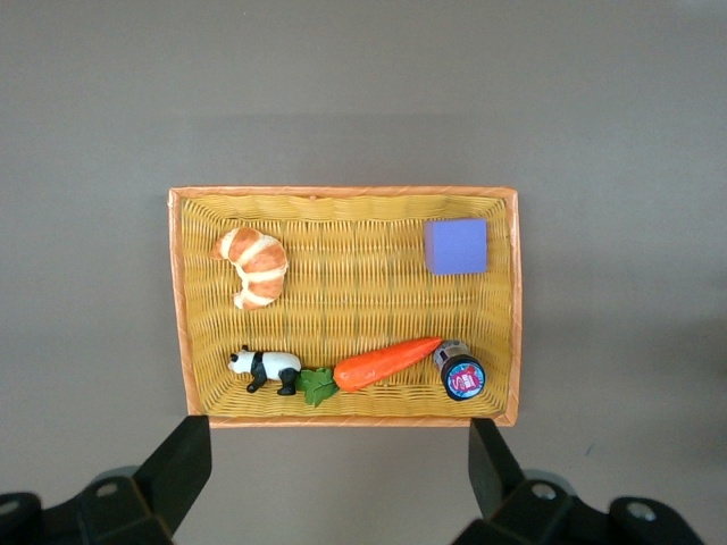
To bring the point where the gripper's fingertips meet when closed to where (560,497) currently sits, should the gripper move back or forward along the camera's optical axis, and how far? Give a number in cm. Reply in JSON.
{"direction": "back", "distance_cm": 6.2}

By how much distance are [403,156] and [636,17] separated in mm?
332

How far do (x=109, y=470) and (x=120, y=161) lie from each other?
1.359 ft

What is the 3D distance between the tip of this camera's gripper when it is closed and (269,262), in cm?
37.2

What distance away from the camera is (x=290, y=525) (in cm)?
61.1

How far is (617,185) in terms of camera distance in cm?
56.2

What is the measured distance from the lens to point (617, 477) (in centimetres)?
61.1

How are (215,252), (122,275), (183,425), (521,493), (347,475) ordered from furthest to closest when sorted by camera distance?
(347,475), (122,275), (215,252), (183,425), (521,493)

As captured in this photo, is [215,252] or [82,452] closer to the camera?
[215,252]

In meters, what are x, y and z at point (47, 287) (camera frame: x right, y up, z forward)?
(-0.414, -0.014, 0.565)

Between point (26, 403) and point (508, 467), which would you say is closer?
point (508, 467)

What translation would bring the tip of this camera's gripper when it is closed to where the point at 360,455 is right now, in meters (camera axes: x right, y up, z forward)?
(0.001, -0.182, 0.436)

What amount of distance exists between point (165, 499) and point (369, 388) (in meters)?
0.475

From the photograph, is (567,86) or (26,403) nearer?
(567,86)

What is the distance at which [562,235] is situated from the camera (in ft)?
1.864

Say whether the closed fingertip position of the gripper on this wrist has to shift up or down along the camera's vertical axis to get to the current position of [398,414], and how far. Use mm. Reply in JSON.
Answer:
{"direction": "down", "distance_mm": 105}

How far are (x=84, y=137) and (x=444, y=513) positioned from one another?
687 mm

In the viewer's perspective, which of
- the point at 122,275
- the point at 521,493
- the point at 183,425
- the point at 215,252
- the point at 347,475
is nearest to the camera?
the point at 521,493

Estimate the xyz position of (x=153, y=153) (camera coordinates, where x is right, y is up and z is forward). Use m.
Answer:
(-0.267, 0.155, 0.547)

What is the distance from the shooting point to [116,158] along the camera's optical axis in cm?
54.7

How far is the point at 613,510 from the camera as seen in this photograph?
3.83 inches

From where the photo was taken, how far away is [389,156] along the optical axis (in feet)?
1.814

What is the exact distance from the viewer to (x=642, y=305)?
581 millimetres

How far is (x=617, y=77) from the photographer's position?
21.48 inches

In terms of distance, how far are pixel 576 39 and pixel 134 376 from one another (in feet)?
2.333

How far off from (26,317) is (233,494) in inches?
14.19

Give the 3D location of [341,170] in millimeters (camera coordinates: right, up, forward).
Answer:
(-32, 134, 554)
